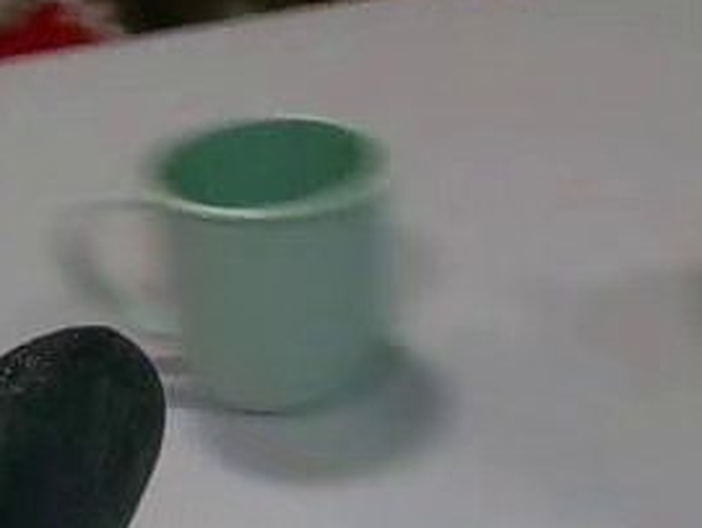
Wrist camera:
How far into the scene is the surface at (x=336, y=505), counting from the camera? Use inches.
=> 12.7
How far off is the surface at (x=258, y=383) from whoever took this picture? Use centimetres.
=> 34.8
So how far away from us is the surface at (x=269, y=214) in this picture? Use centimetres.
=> 31.2
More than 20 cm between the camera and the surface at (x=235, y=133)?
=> Yes.
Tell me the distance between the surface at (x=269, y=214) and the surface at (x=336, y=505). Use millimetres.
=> 90
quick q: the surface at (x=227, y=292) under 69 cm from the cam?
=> Yes.
